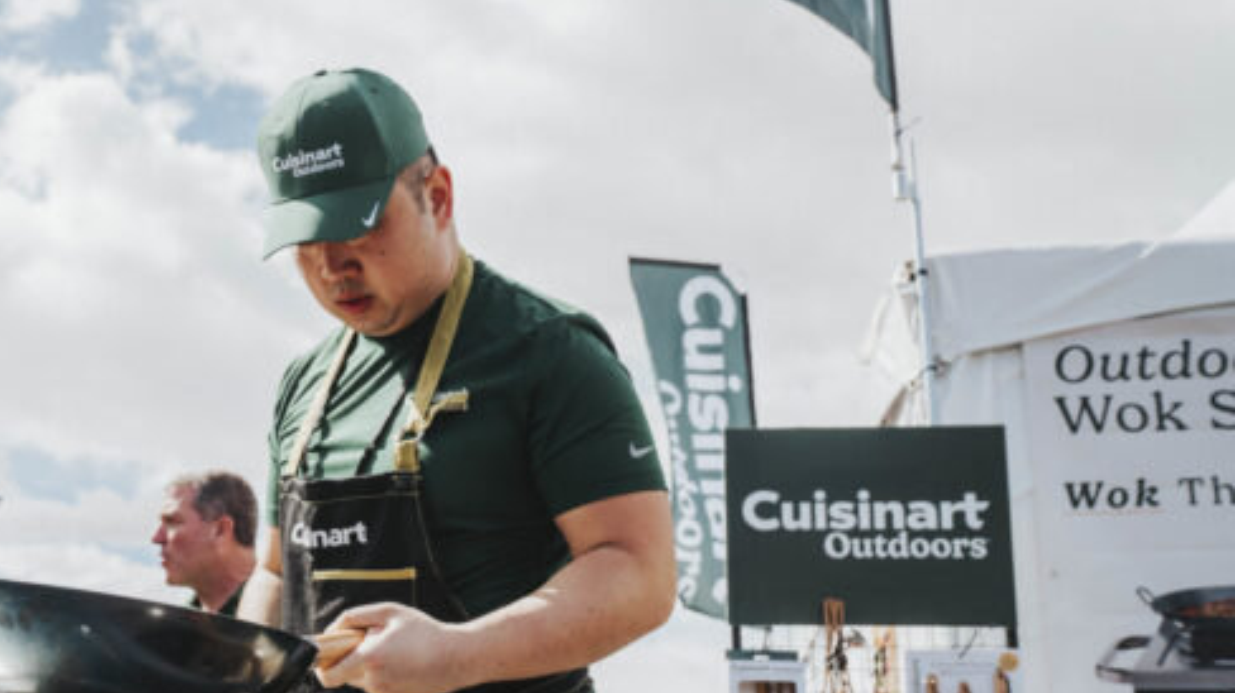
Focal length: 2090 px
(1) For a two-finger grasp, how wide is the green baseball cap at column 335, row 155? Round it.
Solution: 15 cm
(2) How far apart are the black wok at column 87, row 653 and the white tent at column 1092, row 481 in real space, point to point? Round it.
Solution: 361 cm
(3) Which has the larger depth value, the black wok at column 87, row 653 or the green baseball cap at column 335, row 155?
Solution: the green baseball cap
